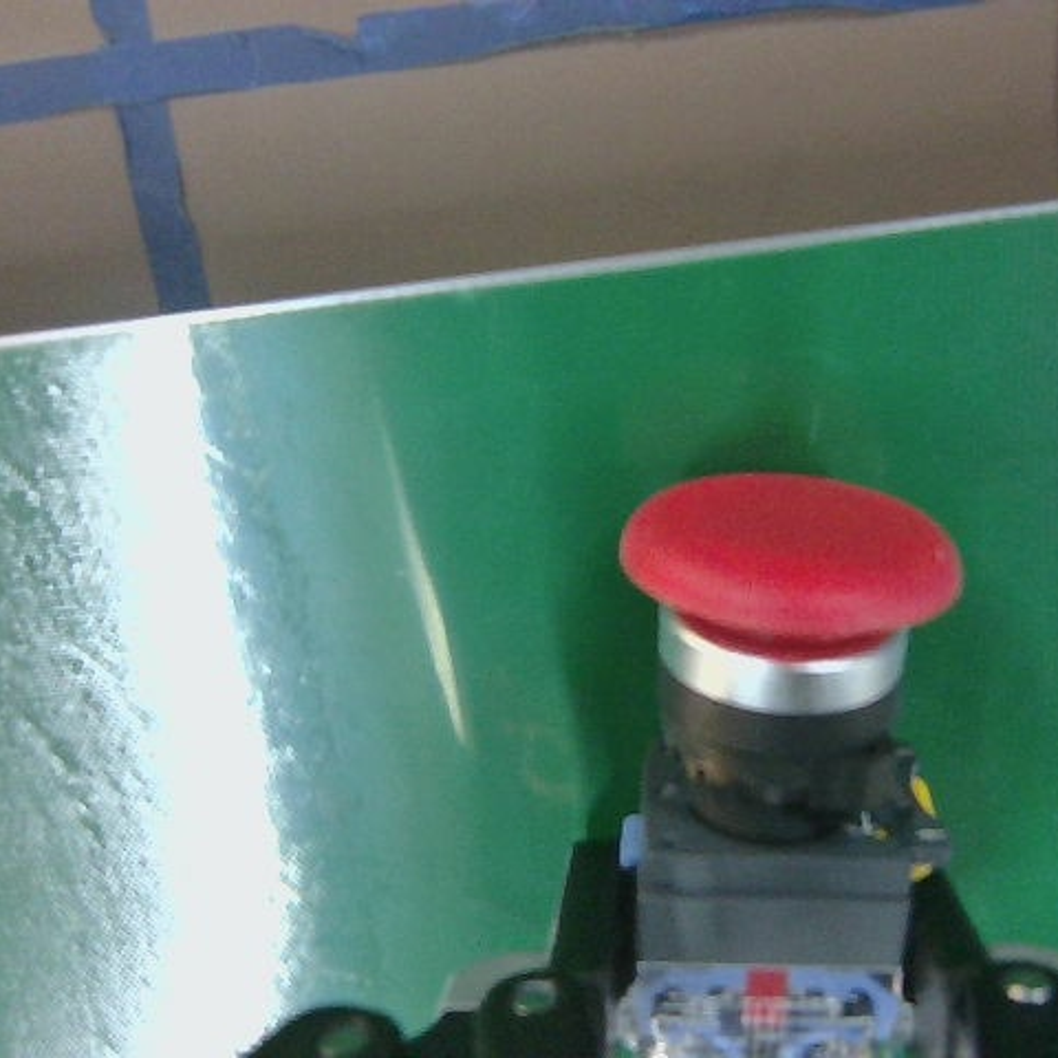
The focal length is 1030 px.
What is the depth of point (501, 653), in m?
0.144
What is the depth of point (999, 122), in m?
0.190
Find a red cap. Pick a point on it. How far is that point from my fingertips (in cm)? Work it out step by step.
Where the fingertips would meet: pixel (747, 898), depth ≈ 16.0 cm
Red cap: pixel (792, 567), depth ≈ 11.8 cm
Forward = object depth - fingertip depth = 11.8 - 16.0 = -4.2 cm
Right of the fingertips ≈ 0.2 cm
Down from the fingertips ≈ -5.3 cm
Straight-line distance = √(forward² + right² + down²) = √((-4.2)² + 0.2² + (-5.3)²) = 6.8 cm
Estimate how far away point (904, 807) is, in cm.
13.2
